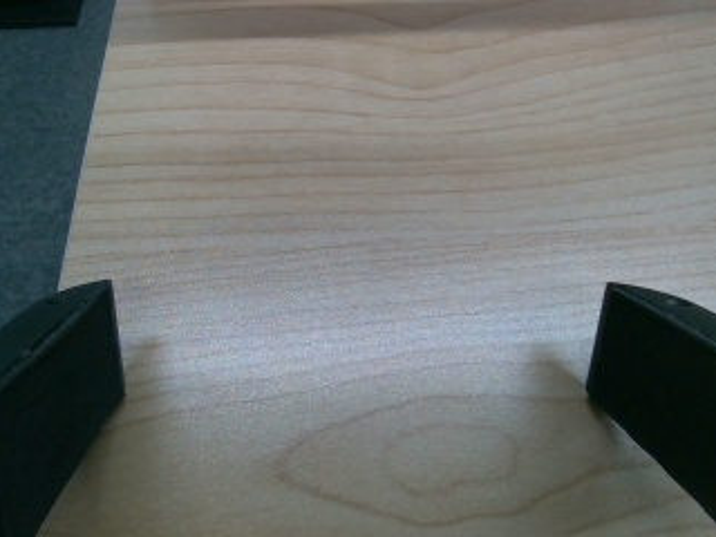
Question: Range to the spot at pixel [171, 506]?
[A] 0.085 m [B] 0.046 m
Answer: [A]

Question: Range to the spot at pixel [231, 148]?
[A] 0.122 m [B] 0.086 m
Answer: [A]

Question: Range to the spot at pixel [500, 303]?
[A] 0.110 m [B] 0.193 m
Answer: [A]

